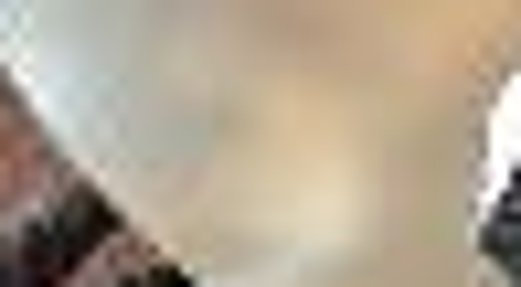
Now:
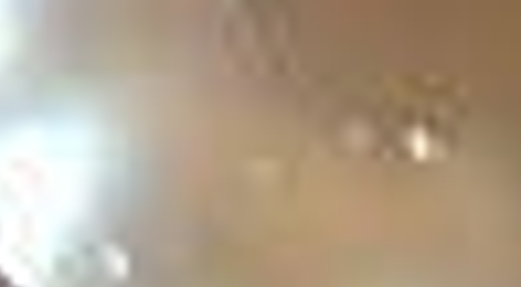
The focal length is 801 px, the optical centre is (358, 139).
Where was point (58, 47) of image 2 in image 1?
out of view
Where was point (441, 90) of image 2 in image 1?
out of view
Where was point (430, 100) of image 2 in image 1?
out of view
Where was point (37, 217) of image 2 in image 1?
out of view
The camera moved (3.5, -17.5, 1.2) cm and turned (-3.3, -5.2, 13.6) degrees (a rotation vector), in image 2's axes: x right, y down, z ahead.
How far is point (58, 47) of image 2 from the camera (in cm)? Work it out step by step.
Same point in image 1: out of view, so can't triangulate
Depth ≈ 38.1 cm
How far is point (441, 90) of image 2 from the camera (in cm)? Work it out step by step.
Same point in image 1: out of view, so can't triangulate
Depth ≈ 25.5 cm
